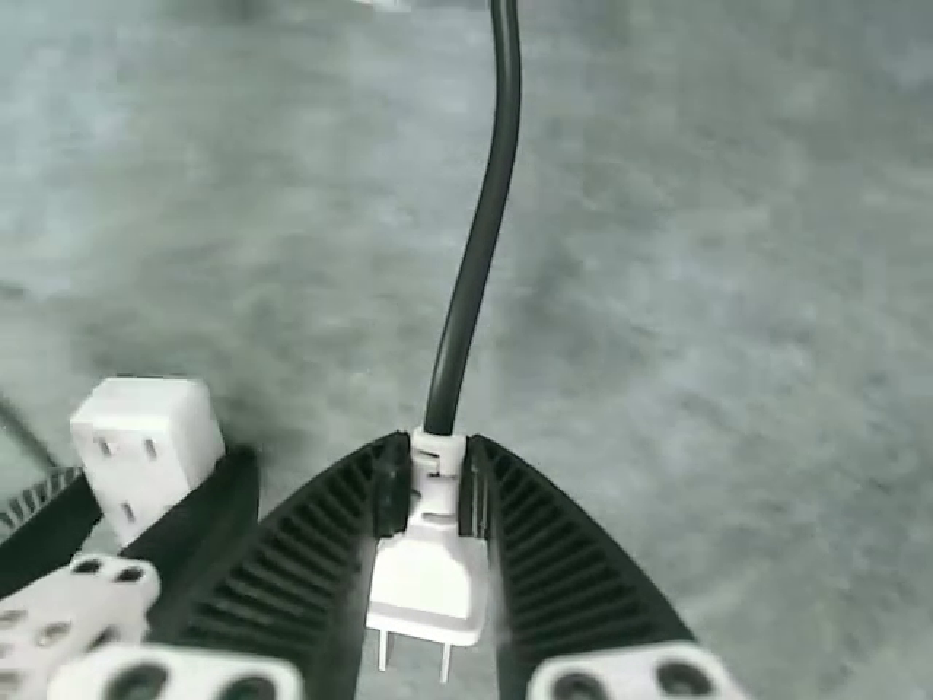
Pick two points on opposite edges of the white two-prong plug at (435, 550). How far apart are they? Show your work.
Physical size ≈ 4.0 cm
Endpoints: (422, 637), (453, 437)
Apparent size = √((453 - 422)² + (637 - 437)²) = 202 px
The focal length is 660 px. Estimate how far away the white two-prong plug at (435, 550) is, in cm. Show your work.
Depth = focal length · physical size / apparent size = 660 · 4.0 / 202 = 13.1 cm
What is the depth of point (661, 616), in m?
0.085
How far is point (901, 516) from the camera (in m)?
0.192
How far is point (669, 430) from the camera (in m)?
0.184
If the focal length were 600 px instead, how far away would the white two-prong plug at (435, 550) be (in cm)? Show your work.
Depth = focal length · physical size / apparent size = 600 · 4.0 / 202 = 11.9 cm
